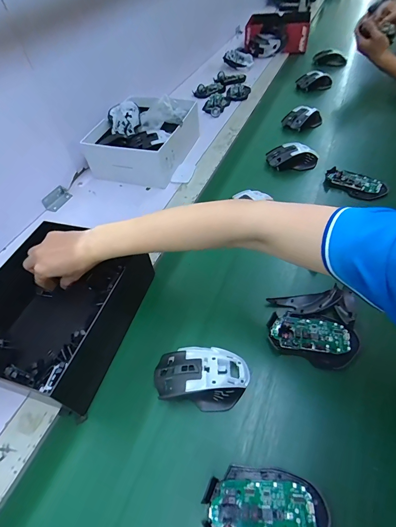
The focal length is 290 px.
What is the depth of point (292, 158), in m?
0.623
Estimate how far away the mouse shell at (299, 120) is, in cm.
74.1
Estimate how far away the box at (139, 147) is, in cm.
68.8
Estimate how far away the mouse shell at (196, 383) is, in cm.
35.9
